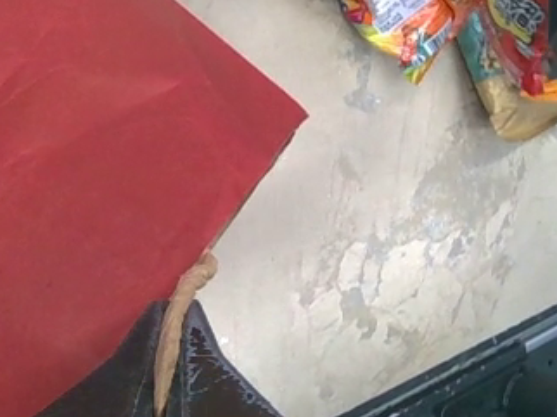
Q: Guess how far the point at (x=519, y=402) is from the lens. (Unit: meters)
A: It's roughly 0.639 m from the lens.
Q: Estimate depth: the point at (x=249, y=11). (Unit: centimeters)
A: Somewhere near 50.8 cm.
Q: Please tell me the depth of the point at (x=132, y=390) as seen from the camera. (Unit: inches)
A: Roughly 3.6 in.
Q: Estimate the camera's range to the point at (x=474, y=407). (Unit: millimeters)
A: I'd estimate 636 mm.
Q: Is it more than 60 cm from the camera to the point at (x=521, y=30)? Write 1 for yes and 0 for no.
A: 0
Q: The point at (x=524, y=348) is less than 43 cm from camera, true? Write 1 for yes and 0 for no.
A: 0
